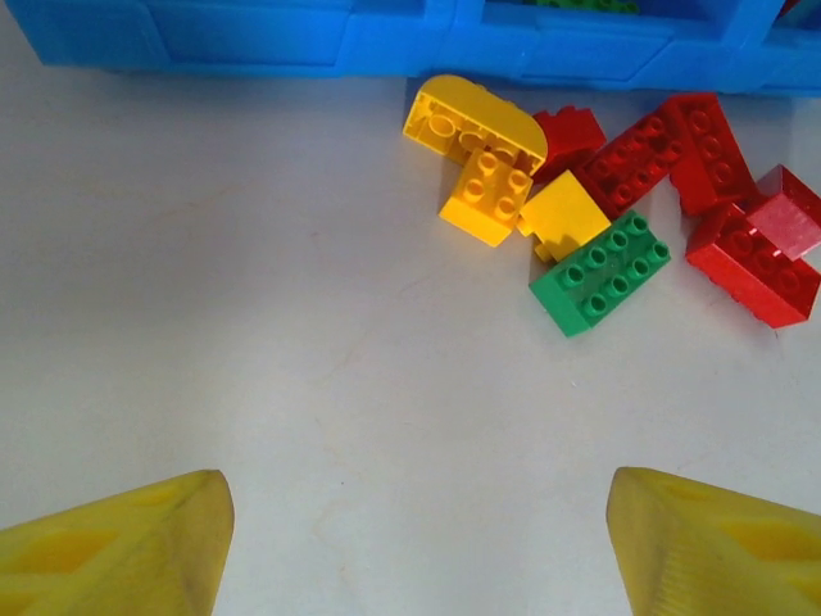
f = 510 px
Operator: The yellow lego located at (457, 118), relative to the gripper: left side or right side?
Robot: right
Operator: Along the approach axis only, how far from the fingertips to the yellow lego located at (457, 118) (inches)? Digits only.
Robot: 6.8
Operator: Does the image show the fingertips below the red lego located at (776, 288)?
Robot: yes
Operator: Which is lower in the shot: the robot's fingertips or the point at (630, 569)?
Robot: the point at (630, 569)
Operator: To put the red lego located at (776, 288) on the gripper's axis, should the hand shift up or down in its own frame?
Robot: down
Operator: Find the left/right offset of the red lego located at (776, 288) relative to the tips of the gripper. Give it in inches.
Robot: right: 7.2
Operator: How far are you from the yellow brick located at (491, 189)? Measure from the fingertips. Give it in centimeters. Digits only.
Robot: 16.4
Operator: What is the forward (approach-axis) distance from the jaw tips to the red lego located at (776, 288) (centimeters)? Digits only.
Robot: 16.4
